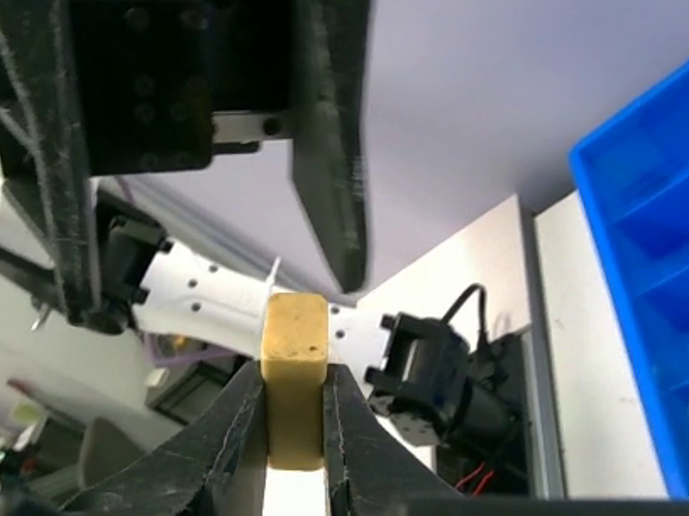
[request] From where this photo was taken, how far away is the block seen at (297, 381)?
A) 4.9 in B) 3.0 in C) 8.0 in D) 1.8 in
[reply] A
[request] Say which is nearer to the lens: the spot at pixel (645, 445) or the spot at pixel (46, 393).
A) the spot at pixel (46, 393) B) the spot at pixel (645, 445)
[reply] B
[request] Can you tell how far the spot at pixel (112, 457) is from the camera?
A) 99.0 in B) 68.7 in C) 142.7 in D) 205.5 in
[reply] B
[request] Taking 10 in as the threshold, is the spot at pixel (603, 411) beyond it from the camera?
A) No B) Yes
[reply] B
